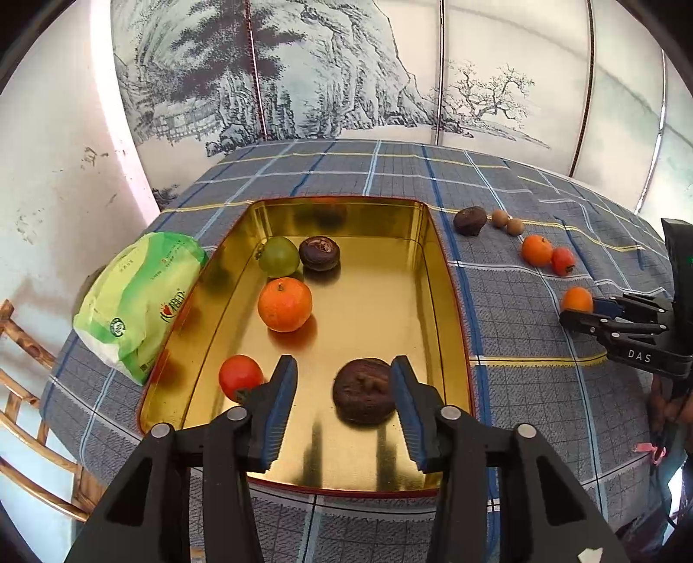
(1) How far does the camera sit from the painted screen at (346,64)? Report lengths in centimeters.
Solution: Roughly 49.7 centimeters from the viewpoint.
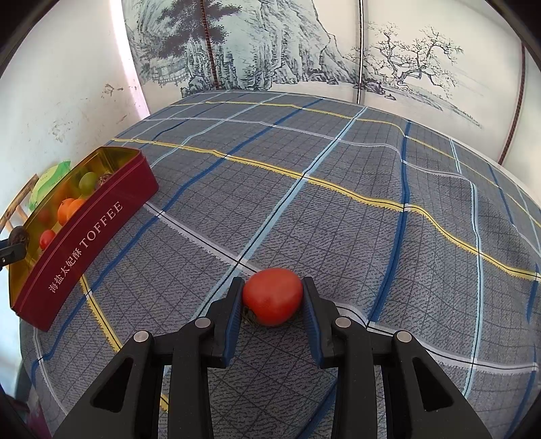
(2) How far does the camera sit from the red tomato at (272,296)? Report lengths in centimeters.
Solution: Roughly 10.3 centimeters from the viewpoint.
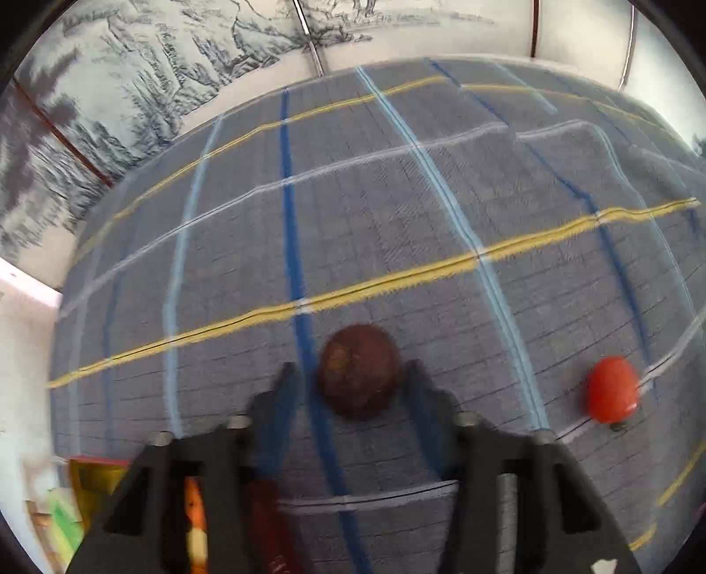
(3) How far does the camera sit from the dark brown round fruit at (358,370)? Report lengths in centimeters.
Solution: Roughly 10.4 centimeters from the viewpoint.
